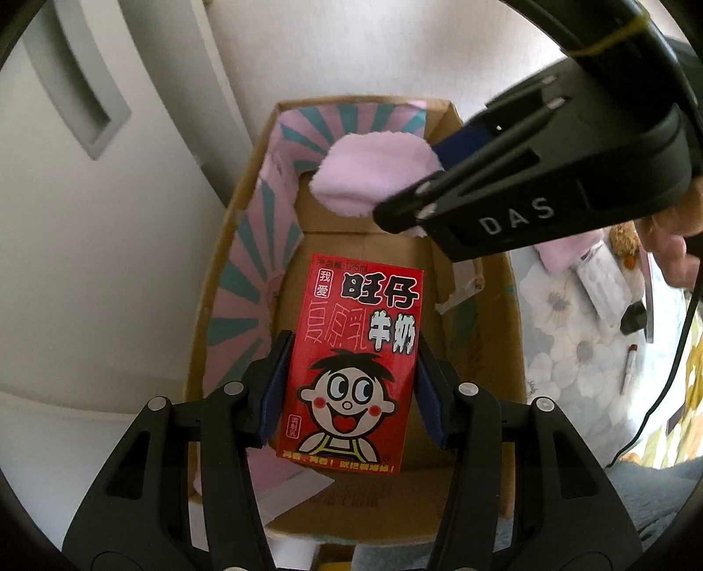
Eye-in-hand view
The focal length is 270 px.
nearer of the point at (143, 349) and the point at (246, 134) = point at (143, 349)
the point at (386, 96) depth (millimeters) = 206
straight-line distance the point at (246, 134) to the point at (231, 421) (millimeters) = 315
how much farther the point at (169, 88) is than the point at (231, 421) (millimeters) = 111
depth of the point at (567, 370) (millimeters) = 195
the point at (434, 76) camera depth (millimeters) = 204
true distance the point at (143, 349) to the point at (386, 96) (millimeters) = 306
